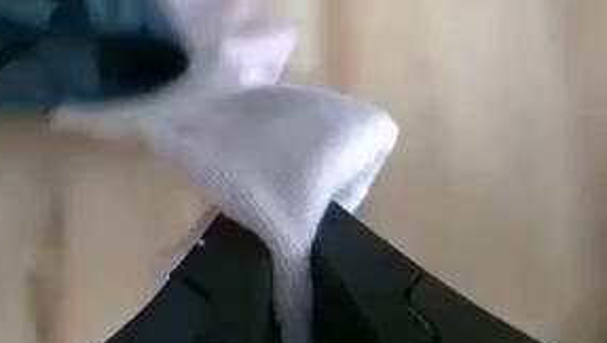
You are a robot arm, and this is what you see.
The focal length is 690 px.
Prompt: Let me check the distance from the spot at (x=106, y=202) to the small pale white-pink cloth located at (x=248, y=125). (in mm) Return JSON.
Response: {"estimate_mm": 130}

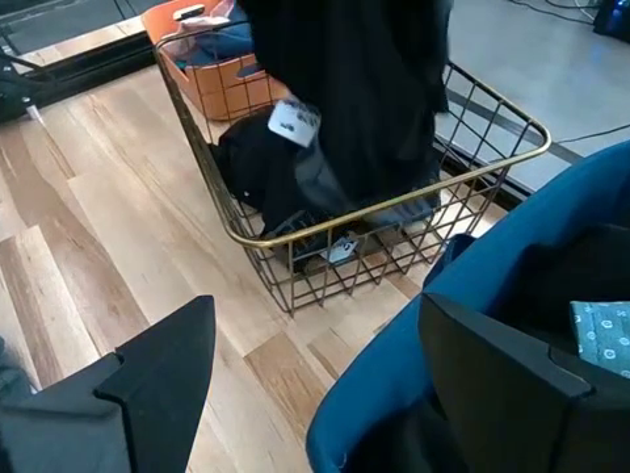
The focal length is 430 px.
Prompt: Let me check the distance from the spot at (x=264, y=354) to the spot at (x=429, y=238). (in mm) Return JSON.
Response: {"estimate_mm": 183}

